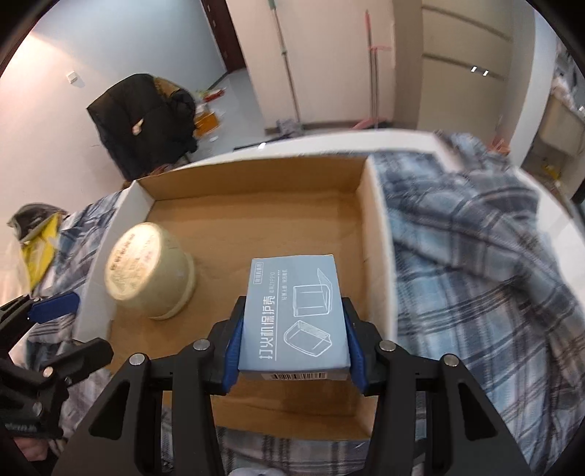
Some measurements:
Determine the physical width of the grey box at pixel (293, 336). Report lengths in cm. The grey box at pixel (293, 336): about 4.5 cm.
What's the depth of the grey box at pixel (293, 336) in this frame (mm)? About 90 mm from the camera.
